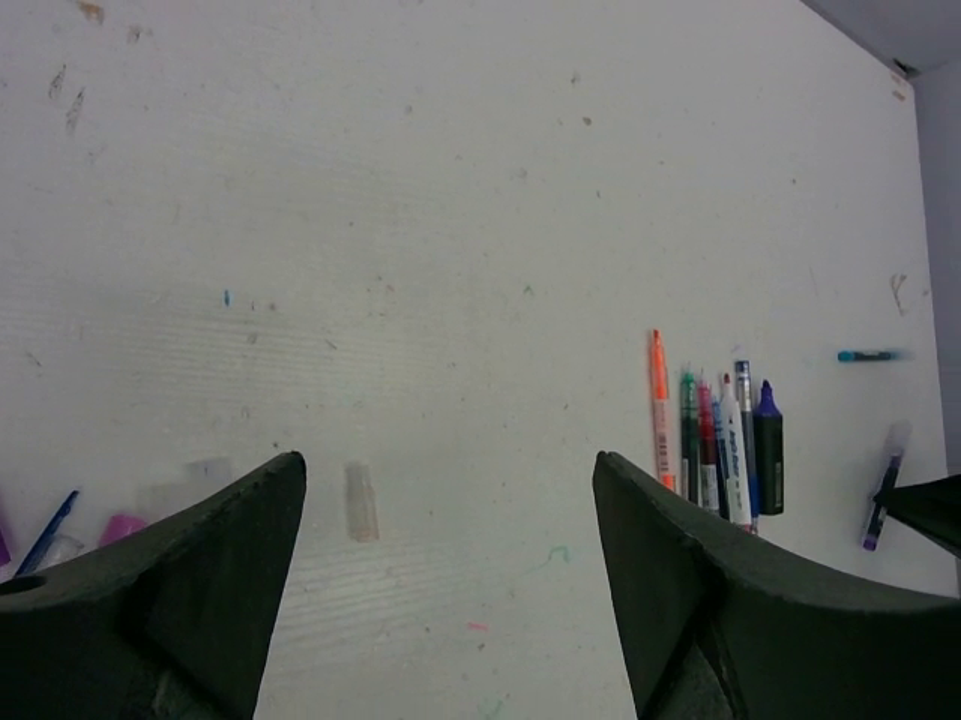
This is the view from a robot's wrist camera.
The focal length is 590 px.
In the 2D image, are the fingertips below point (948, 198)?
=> Yes.
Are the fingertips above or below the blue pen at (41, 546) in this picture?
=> Above.
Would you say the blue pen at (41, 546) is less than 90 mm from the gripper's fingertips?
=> No.
